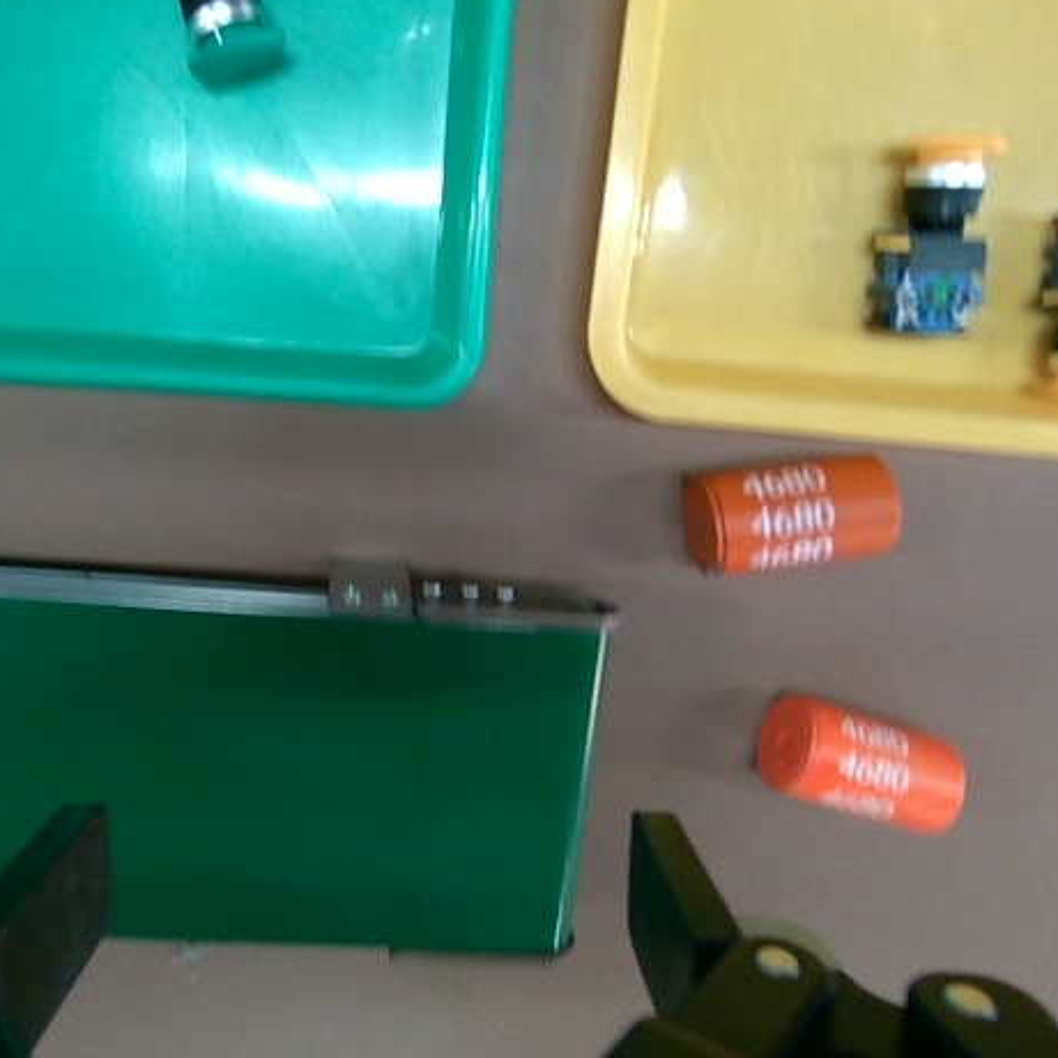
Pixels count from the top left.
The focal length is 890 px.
1. how wide the orange cylinder seen at (836, 757) is in centimeters? Leave out the unit.
4.5
2. In this picture, how far from the camera is the yellow tray seen at (780, 79) in centimeters? Leave out the unit.
36.6
